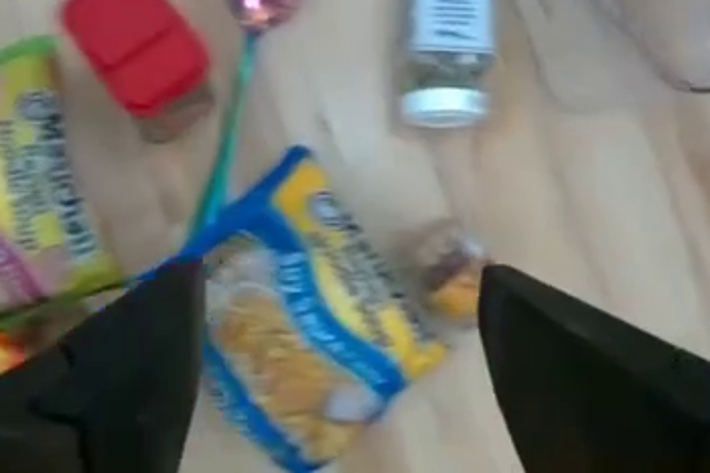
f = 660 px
> In image coordinates, is the small brown-capped jar located at (451, 275) located right or left of the iridescent spoon located at (248, 21)?
Right
> Which side is the blue noodle packet located at (305, 325) on compared to the small brown-capped jar located at (451, 275) in the image, right or left?
Left
> Judging by the image, which way, down or up, should the small brown-capped jar located at (451, 275) go to reach the iridescent spoon located at (248, 21)?
Up
> Looking at the frame, which way is the blue noodle packet located at (305, 325) from the iridescent spoon located at (248, 21), up or down?
Down
